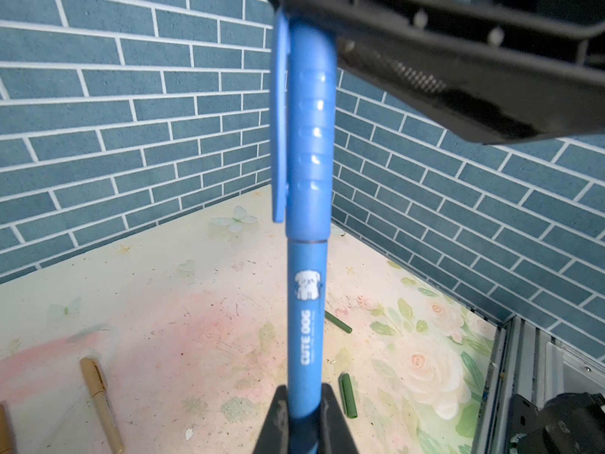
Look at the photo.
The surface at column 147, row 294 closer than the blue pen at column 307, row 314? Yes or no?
no
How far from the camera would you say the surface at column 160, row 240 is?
561 millimeters
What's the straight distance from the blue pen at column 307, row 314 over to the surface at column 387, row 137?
644 millimeters
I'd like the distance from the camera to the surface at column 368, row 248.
674 millimeters
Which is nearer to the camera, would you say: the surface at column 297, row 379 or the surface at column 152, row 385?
the surface at column 297, row 379
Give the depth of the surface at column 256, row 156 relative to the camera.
764 millimeters
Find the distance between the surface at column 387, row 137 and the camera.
636 millimeters
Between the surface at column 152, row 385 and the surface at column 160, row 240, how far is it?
299 millimeters
